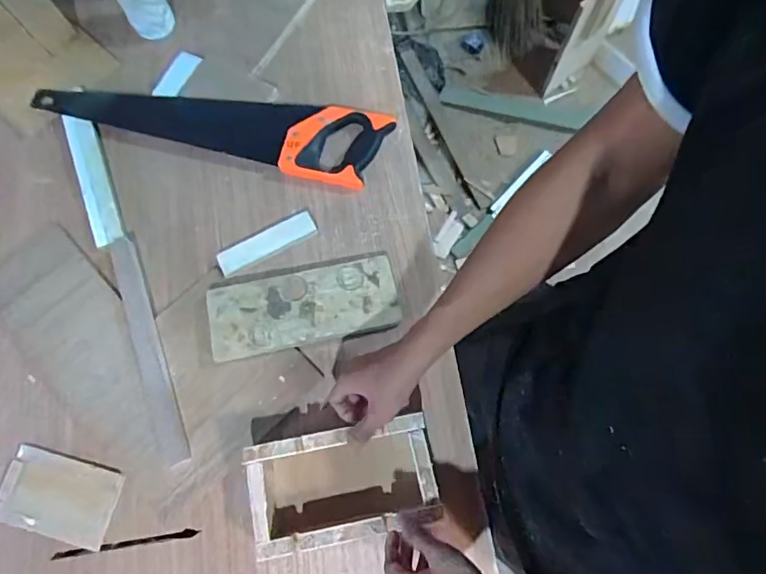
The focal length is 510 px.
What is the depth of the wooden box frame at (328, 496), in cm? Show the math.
Edge pixels: (250, 505), (433, 469)
Physical size ≈ 21.3 cm
Apparent size = √((433 - 250)² + (505 - 469)²) = 187 px
Distance = focal length · physical size / apparent size = 510 · 21.3 / 187 = 58.1 cm
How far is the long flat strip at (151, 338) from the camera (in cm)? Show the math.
Edge pixels: (119, 238), (178, 463)
Physical size ≈ 29.8 cm
Apparent size = √((178 - 119)² + (463 - 238)²) = 233 px
Distance = focal length · physical size / apparent size = 510 · 29.8 / 233 = 65.2 cm
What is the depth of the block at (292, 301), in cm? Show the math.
Edge pixels: (208, 323), (397, 287)
Physical size ≈ 24.4 cm
Apparent size = √((397 - 208)² + (323 - 287)²) = 192 px
Distance = focal length · physical size / apparent size = 510 · 24.4 / 192 = 64.8 cm
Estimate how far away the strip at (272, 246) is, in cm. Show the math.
Edge pixels: (218, 267), (313, 218)
Physical size ≈ 14.3 cm
Apparent size = √((313 - 218)² + (267 - 218)²) = 107 px
Distance = focal length · physical size / apparent size = 510 · 14.3 / 107 = 68.2 cm
